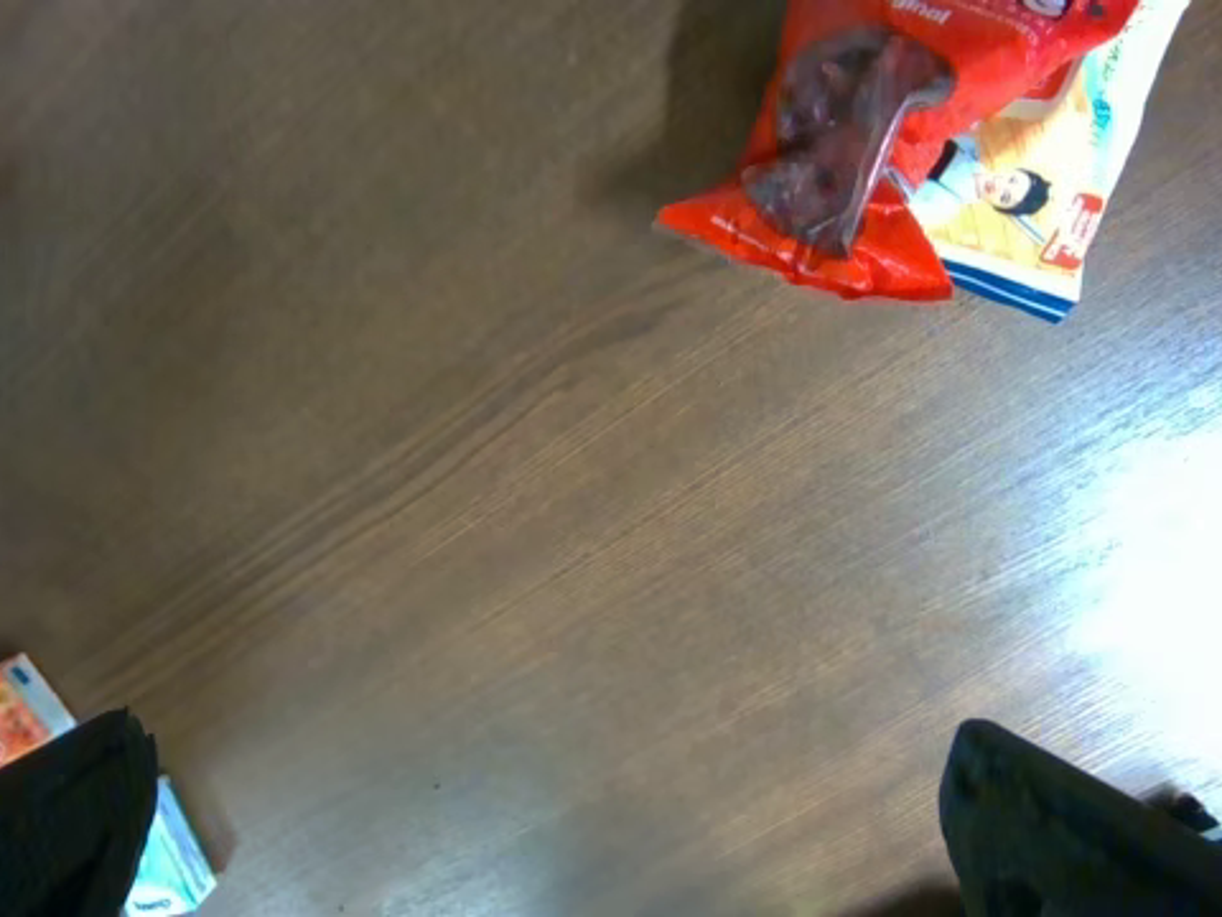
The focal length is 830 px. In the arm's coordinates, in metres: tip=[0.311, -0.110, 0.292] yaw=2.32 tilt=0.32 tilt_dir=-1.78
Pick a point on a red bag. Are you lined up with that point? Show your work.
Red bag: at (899, 67)
Going straight down, the gripper lands at: (669, 426)
Gap right in the picture ≈ 0.074 m
Gap up in the picture ≈ 0.129 m
Picture right, in the arm's axes = (cos(yaw), sin(yaw)) = (cos(2.32), sin(2.32)) = (-0.681, 0.732)
Picture up, in the arm's axes = (-sin(yaw), cos(yaw)) = (-0.732, -0.681)
Move = gap right × picture right + gap up × picture up = 0.074 × (-0.681, 0.732) + 0.129 × (-0.732, -0.681) = (-0.145, -0.034) m
Target = tip + move = (0.311, -0.110) + (-0.145, -0.034) = (0.166, -0.144) m
Distance to move = √((-0.145)² + (-0.034)²) = 0.149 m
Lined up (within 0.02 m)? 0.149 ≥ 0.02, so no
